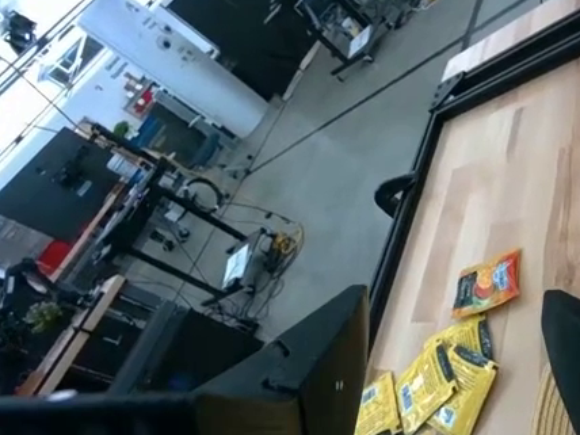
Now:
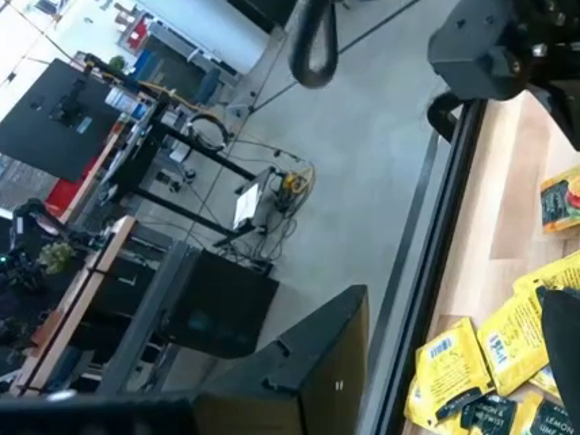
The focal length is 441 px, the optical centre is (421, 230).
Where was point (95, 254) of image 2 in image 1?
[82, 313]
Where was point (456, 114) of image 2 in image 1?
[398, 197]
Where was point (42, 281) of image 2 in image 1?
[27, 340]
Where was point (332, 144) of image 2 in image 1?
[321, 207]
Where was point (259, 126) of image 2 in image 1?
[253, 188]
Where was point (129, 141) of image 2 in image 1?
[126, 203]
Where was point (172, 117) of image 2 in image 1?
[169, 180]
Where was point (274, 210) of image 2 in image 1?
[263, 270]
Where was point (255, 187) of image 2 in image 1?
[246, 247]
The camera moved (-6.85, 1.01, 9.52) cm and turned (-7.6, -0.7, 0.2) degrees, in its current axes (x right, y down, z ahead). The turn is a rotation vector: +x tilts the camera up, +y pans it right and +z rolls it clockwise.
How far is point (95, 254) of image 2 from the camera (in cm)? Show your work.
Same point in image 1: (82, 313)
Lens distortion: small
Without the rotation = (82, 313) rotated by (7.6, 0.7, -0.2) degrees = (96, 254)
Disparity in x = 96 - 95 = 1 px, too small to triangulate
Estimated depth ≈ 236.1 cm
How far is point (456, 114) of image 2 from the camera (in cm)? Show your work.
Same point in image 1: (398, 197)
Lens distortion: small
Without the rotation = (398, 197) rotated by (7.6, 0.7, -0.2) degrees = (403, 137)
Disparity in x = 403 - 456 = -53 px
Pixels from centre = 403 - 421 = -18 px
Depth = (focal length · move right - pixels from centre · move ahead) / disparity = (441 · (-6.85) - (-18) · 9.52) / (-53) = (-3020.85 - (-171.36)) / (-53) = -2849.49 / (-53) = 53.8 cm
